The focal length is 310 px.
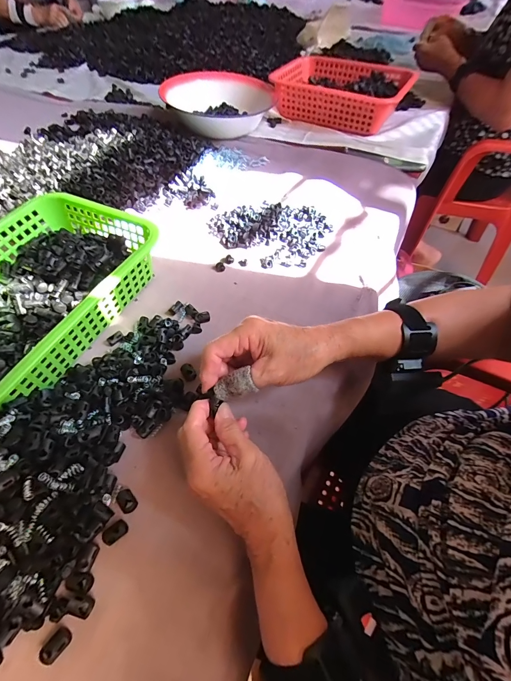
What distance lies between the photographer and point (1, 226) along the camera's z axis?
0.418m

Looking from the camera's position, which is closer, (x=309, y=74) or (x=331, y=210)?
(x=331, y=210)

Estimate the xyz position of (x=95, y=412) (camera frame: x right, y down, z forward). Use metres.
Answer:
(-0.171, 0.077, 0.332)

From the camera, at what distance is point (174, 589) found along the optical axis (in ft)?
0.838

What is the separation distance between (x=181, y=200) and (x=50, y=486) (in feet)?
1.635

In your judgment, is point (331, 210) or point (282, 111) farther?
point (282, 111)

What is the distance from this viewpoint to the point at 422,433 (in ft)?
1.145

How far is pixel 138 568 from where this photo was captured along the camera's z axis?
0.866 ft

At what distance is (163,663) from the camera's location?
0.760 feet

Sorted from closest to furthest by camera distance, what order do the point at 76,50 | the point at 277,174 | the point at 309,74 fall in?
the point at 277,174
the point at 309,74
the point at 76,50

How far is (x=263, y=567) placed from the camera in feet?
0.765

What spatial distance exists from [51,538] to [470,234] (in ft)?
6.294

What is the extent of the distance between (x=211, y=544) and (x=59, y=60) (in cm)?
168.4

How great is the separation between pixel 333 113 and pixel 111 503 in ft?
2.972

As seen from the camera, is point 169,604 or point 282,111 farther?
point 282,111

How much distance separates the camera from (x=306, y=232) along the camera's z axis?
51.2cm

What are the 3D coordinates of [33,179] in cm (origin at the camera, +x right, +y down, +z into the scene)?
(-41.0, -29.7, 57.2)

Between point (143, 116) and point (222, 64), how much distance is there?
406mm

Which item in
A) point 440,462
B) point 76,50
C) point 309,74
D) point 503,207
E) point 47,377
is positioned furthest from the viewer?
point 76,50

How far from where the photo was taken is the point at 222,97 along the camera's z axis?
2.643 ft

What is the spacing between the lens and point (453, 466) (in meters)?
0.283

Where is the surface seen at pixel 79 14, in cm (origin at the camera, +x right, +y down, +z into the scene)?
(-98.4, -182.9, 173.5)

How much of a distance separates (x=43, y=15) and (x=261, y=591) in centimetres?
246.1
